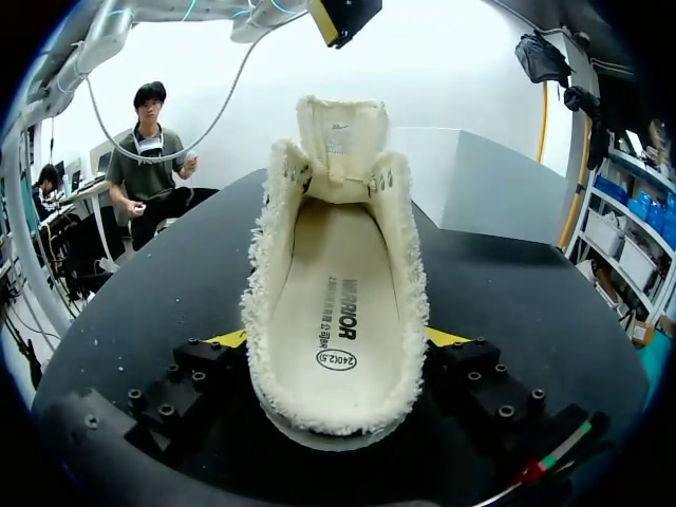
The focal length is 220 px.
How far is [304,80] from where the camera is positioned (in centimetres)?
111.8

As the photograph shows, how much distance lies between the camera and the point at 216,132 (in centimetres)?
126.9

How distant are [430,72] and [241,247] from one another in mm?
1621

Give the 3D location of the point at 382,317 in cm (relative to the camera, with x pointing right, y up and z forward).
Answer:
(2.2, -3.3, 10.6)

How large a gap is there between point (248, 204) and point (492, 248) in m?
0.362

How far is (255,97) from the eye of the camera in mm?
1160

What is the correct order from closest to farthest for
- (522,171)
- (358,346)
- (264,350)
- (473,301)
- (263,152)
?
1. (264,350)
2. (358,346)
3. (473,301)
4. (522,171)
5. (263,152)

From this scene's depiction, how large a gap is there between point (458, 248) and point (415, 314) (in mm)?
197

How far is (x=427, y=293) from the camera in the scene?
0.170 metres

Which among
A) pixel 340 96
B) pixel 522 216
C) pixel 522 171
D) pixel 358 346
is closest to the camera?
pixel 358 346

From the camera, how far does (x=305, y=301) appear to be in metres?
0.114

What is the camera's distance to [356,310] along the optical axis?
0.365 ft

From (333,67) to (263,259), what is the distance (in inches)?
60.78

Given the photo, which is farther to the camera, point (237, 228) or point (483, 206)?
point (483, 206)

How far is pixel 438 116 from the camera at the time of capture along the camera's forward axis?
1195mm

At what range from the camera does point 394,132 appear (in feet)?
1.644

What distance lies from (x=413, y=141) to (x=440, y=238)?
0.751ft

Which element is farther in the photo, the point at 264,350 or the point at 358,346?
the point at 358,346

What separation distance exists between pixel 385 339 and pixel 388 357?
0.034 feet

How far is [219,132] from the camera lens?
127.1cm

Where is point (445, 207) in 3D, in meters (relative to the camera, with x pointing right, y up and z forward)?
(0.144, 0.060, 0.275)

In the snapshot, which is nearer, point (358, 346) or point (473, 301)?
point (358, 346)

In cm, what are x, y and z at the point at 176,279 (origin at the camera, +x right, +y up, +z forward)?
(-14.2, -2.4, 15.6)
